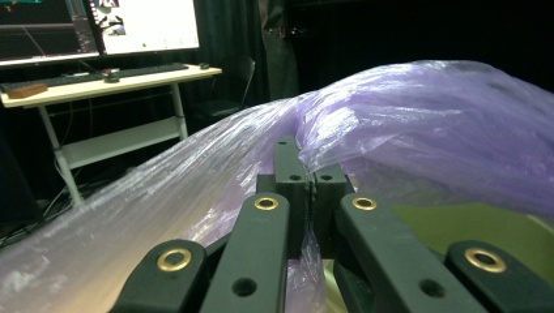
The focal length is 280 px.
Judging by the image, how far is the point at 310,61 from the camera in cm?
141.3

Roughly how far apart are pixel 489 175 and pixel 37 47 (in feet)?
6.27

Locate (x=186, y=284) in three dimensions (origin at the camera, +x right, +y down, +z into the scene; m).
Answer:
(-0.017, 0.024, 0.052)

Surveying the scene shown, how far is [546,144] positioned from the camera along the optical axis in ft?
0.37

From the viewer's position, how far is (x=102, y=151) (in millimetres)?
1723

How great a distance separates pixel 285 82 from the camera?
1465 mm

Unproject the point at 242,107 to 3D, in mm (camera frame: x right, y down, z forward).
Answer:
(-232, -337, 1974)

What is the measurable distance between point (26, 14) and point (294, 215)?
188.1cm

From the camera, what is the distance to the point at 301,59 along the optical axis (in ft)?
4.72

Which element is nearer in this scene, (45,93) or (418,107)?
(418,107)

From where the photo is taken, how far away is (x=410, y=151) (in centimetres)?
11.2

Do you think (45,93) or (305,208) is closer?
(305,208)

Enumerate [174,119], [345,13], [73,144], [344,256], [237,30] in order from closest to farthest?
1. [344,256]
2. [345,13]
3. [73,144]
4. [174,119]
5. [237,30]

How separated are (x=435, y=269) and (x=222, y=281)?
39mm

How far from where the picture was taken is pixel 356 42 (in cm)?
119.0

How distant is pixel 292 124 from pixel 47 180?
1.96 metres

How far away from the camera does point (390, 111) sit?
0.12m
